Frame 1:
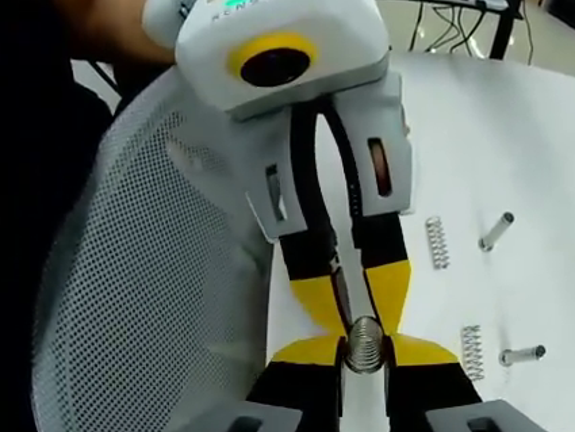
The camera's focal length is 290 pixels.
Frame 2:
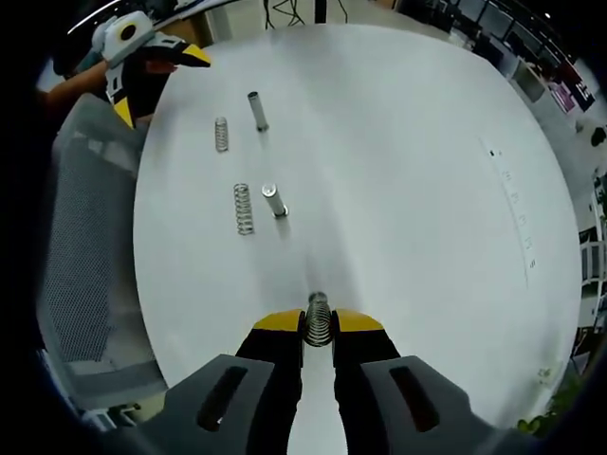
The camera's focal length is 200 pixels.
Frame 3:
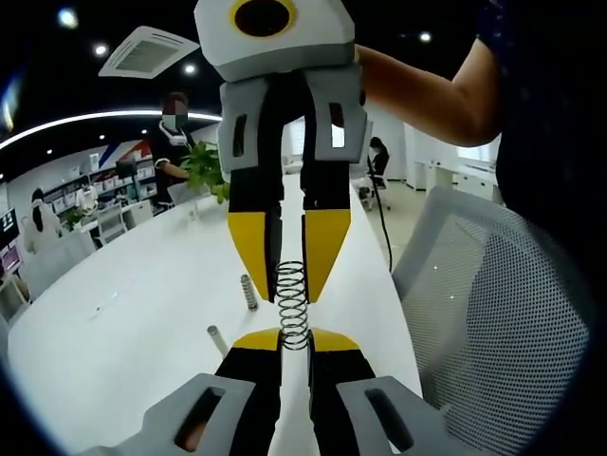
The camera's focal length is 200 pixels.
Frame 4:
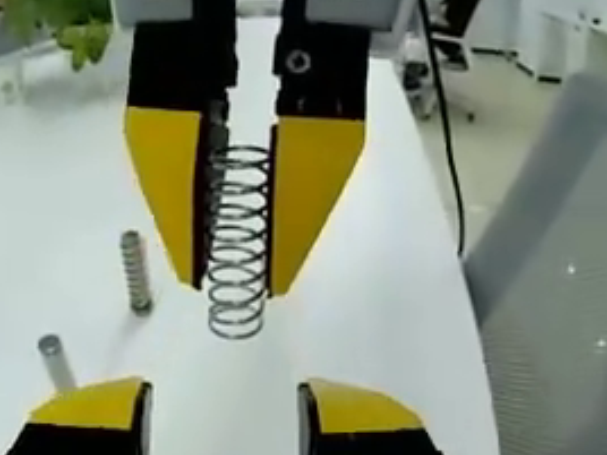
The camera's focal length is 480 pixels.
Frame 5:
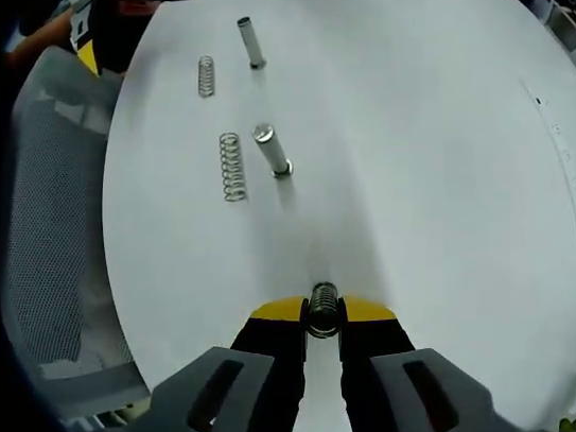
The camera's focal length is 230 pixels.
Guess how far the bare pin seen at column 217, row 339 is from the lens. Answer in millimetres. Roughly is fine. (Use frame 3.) 174 mm
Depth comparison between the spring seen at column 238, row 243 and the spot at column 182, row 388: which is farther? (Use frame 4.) the spot at column 182, row 388
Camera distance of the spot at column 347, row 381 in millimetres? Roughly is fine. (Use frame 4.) 257 mm
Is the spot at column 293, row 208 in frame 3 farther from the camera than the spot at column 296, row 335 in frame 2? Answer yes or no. yes
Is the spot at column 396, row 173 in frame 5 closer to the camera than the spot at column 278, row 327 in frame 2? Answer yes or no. no
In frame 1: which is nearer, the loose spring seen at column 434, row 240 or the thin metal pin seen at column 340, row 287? the thin metal pin
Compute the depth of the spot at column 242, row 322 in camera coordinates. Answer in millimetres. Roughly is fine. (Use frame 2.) 173 mm
